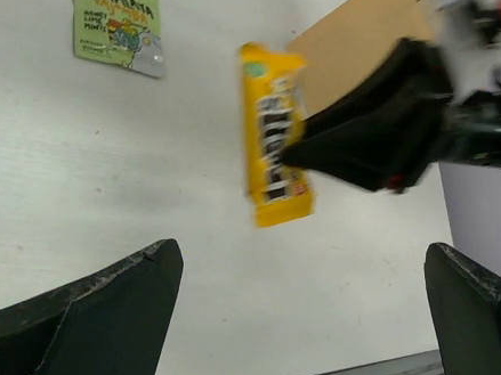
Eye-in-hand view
What forward advance puts the fingertips level with the small green-white square snack pouch (millimeters)? Just the number. Answer: 351
Distance the end effector must still advance to draw even with the yellow bar wrapper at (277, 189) (millimeters)? Just the number. Answer: 132
Is the gripper more to the left than the small green-white square snack pouch is? Reply YES or NO. Answer: NO
Is the arm lined up on the yellow bar wrapper, give or take 50 mm? Reply YES or NO. Answer: NO
